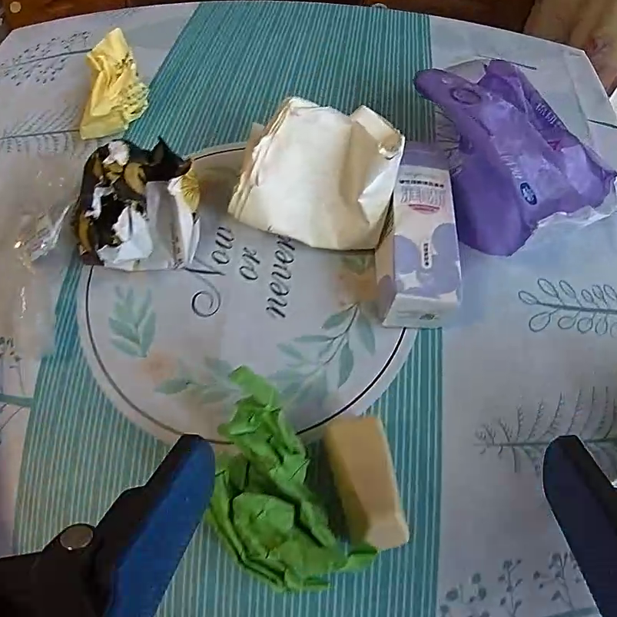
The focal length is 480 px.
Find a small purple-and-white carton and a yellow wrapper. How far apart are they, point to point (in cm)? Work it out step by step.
Small purple-and-white carton: pixel (426, 235), depth ≈ 24.4 cm
Yellow wrapper: pixel (114, 85), depth ≈ 26.5 cm
Gap in the image plane ≈ 23.8 cm
Depth gap = 26.5 - 24.4 = 2.1 cm
Total distance = √(gap in the image plane² + depth gap²) = √(23.8² + 2.1²) = 23.9 cm
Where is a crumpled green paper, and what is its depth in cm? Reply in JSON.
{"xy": [276, 496], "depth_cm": 18.3}
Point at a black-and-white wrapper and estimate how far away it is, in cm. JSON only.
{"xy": [137, 212], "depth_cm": 22.1}
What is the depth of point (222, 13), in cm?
36.8
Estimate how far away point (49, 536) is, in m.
0.186
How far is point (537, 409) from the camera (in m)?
0.249
